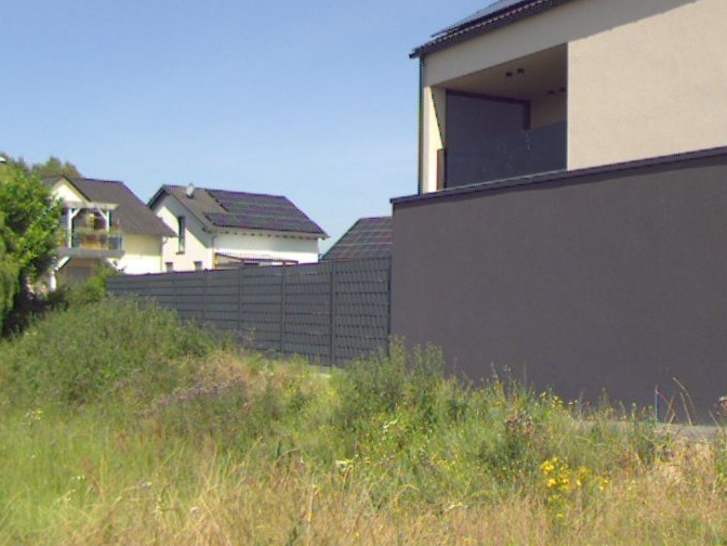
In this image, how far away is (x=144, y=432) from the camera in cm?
1758

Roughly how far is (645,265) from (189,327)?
13.3 meters

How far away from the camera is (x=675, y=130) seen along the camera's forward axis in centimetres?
1618

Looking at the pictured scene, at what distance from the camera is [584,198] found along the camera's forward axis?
1420 centimetres

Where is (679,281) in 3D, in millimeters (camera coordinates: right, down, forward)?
(3857, 91, 12709)

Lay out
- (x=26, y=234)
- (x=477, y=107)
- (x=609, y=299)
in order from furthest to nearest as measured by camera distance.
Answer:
(x=26, y=234) → (x=477, y=107) → (x=609, y=299)

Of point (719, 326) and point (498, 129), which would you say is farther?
point (498, 129)

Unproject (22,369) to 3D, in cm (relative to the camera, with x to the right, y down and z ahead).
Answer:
(-783, 215, 2527)

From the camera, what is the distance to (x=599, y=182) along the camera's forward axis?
545 inches

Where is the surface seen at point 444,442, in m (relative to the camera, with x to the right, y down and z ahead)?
(1.01, 2.02, 13.18)

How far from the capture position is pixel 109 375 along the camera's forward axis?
22.2 m

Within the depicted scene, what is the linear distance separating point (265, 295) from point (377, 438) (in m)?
10.4

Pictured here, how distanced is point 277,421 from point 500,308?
3996 mm

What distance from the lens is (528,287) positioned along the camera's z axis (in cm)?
1529

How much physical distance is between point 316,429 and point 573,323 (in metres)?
4.21

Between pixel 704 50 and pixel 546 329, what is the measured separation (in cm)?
477

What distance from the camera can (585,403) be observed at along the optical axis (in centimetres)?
1248

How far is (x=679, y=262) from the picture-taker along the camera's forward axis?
12.7 metres

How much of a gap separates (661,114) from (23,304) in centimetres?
2936

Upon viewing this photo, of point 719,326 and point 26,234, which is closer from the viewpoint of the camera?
point 719,326

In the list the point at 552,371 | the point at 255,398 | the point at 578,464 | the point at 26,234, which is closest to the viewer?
the point at 578,464

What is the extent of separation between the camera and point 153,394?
18876 mm

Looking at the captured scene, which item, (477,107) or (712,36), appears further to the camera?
(477,107)
